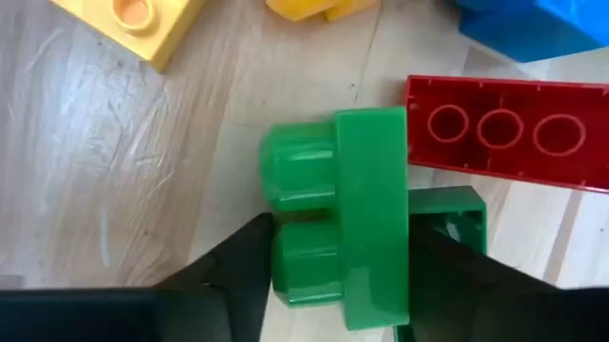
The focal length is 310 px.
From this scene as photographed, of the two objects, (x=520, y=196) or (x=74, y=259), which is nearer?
(x=74, y=259)

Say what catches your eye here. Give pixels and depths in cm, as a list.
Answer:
- green brick (347,218): 8.1 cm
- yellow brick (133,23): 7.1 cm
- red brick (503,133): 10.1 cm

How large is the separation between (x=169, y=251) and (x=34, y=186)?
1.60 inches

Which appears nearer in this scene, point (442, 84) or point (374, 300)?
point (374, 300)

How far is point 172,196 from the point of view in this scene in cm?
9.6

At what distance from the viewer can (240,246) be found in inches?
3.03

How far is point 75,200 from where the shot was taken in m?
0.088

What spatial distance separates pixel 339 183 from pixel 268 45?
0.051 m

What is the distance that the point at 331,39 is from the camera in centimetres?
10.4

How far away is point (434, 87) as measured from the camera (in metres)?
0.107

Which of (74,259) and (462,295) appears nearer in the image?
(462,295)

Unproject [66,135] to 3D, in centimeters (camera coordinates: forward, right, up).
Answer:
(8.5, -6.7, 1.1)

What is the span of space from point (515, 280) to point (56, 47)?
123 mm

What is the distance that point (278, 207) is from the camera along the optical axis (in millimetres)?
86

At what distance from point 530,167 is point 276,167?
3.20 inches

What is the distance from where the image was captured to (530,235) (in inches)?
6.02

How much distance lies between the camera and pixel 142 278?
0.320ft

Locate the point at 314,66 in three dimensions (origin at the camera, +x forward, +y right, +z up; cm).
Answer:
(10.4, 0.3, 3.6)
